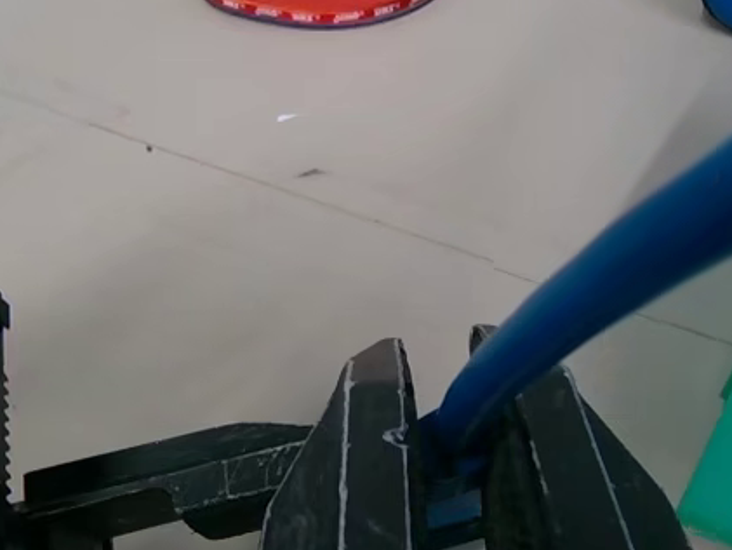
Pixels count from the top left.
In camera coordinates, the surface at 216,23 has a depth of 15.7in.
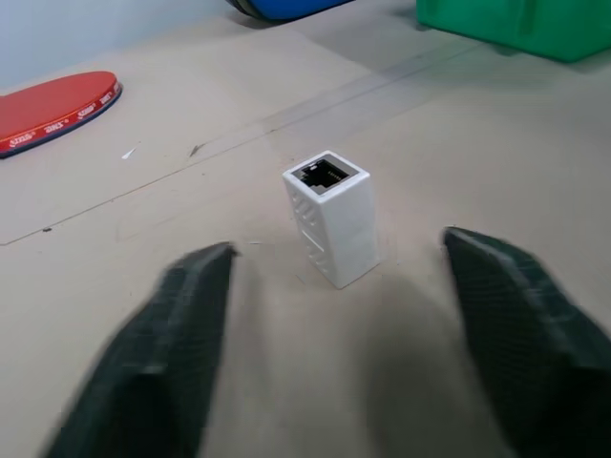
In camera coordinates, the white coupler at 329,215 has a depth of 3.7in.
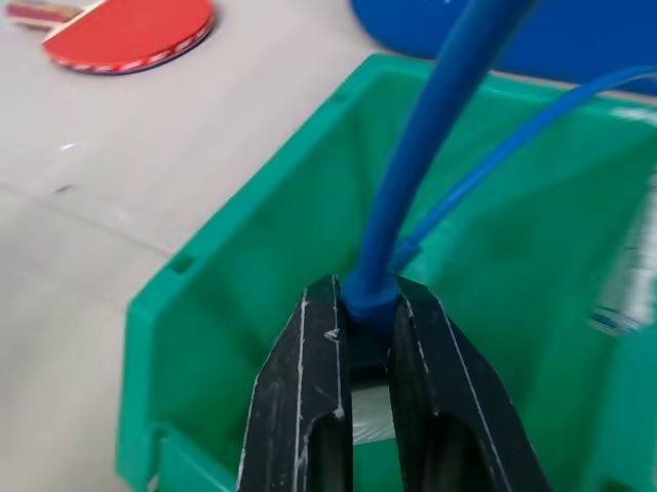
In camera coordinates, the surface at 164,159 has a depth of 11.0in.
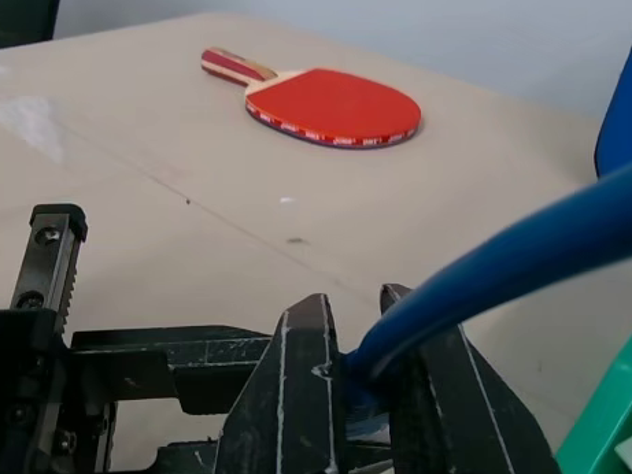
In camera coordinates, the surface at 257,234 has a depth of 12.7in.
